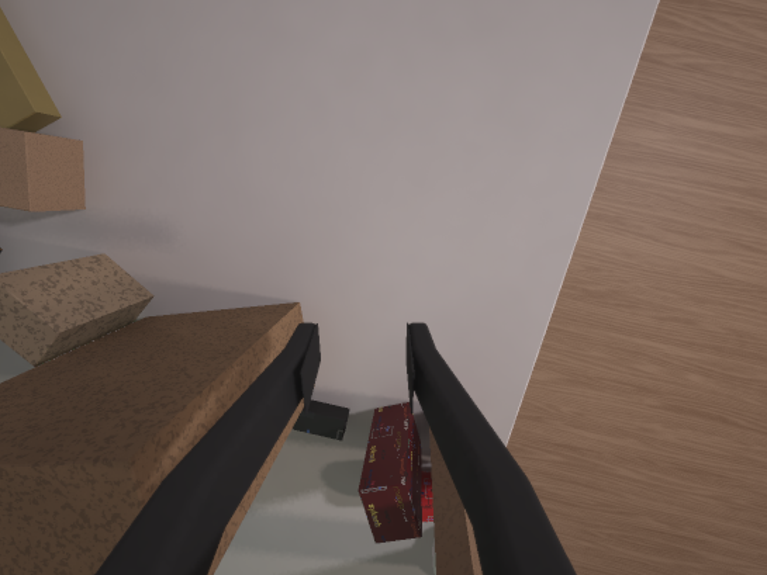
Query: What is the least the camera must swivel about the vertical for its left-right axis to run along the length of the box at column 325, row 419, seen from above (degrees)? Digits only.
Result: 11
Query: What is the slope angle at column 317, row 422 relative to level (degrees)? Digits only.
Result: 1
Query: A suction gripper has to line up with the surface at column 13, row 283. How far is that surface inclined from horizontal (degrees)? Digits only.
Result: 89
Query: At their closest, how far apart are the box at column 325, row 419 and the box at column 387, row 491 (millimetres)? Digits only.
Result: 25
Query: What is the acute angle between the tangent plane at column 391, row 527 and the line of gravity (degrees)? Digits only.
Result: 90
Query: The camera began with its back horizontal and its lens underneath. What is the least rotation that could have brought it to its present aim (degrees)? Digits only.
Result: 15
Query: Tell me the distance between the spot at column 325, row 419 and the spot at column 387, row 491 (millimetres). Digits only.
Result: 109
